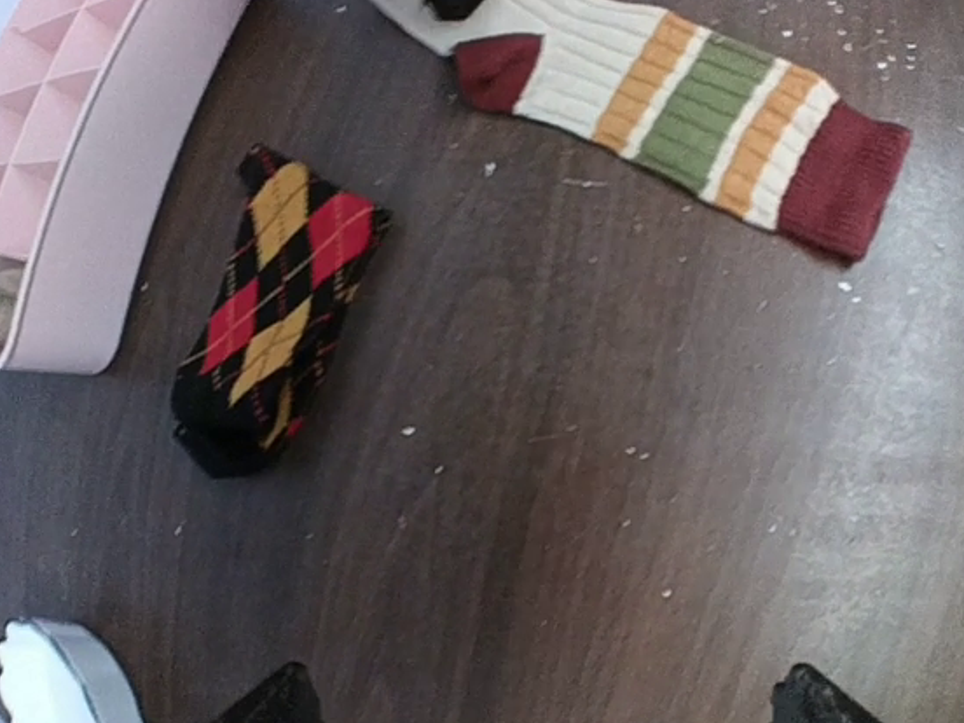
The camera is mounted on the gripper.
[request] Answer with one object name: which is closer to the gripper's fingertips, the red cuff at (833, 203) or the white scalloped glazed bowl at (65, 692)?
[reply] The red cuff.
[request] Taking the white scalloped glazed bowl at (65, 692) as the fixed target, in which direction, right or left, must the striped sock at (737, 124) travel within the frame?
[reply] Left.
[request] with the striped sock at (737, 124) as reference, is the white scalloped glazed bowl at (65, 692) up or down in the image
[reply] Down.
